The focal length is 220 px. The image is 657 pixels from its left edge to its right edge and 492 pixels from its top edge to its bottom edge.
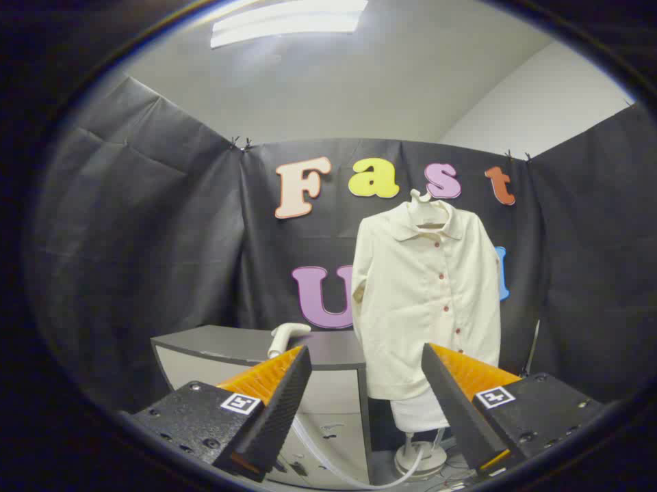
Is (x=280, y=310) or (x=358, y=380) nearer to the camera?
(x=358, y=380)

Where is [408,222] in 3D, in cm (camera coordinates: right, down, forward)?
(20.7, -7.3, 56.0)

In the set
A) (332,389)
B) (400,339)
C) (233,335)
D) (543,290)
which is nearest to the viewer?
(332,389)

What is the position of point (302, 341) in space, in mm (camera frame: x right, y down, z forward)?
(-75, 277, 526)

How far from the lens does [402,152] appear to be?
101.8cm

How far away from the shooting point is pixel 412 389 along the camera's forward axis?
1.357ft

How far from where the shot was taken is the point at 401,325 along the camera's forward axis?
0.489 meters

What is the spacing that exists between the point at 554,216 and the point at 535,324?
699mm

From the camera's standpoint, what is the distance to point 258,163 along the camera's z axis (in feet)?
3.328

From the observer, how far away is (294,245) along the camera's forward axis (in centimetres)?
92.8

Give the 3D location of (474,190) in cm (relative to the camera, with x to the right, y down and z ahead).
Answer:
(73.3, -34.4, 94.2)

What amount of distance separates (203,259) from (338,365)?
68.2 centimetres

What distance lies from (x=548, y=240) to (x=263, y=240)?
56.92 inches

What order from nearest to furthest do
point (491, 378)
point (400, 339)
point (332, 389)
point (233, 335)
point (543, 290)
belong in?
point (491, 378)
point (332, 389)
point (400, 339)
point (233, 335)
point (543, 290)

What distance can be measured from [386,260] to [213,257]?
0.652m

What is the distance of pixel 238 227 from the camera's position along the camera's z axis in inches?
35.16

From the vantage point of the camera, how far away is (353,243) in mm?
918

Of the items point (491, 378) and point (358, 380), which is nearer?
point (491, 378)

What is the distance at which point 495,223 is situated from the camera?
2.919ft

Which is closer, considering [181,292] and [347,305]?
[181,292]

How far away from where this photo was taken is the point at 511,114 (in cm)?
88.0

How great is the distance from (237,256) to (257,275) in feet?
0.397

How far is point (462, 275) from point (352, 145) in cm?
89.1
